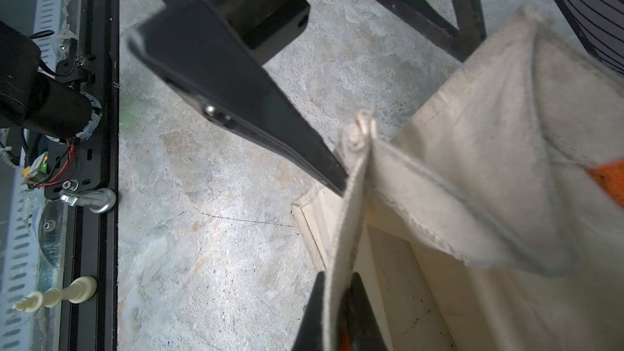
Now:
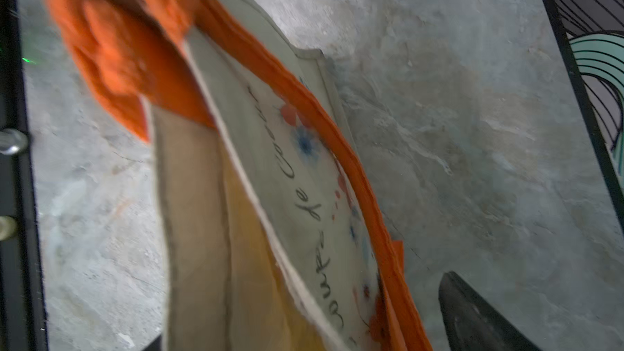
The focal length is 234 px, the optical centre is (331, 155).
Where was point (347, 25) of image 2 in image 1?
[410, 83]
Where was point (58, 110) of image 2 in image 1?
[145, 168]
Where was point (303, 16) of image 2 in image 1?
[368, 77]
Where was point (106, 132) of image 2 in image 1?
[188, 188]
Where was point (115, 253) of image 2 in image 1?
[191, 316]
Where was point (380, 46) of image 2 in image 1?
hidden
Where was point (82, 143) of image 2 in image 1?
[165, 199]
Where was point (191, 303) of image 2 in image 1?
moved
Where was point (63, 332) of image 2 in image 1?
out of view
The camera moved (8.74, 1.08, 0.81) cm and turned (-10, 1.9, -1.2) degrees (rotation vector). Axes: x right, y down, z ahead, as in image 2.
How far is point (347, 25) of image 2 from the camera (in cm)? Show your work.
Match in image 1: (410, 83)
Lens distortion: small, but non-square pixels can throw off triangulation
Depth ≈ 32.6 cm
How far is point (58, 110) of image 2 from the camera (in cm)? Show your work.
Match in image 1: (145, 168)
Lens distortion: small
Corrected for the turn = (145, 168) rotated by (10, -1.9, 1.2) degrees = (131, 123)
Shift in x = 131 - 58 = 73 px
Pixels from centre = 131 - 331 = -200 px
Depth = (focal length × move right - pixels from centre × move ahead) / shift = (234 × 8.74 - (-200) × 0.81) / 73 = (2045.16 - (-162)) / 73 = 2207.16 / 73 = 30.2 cm
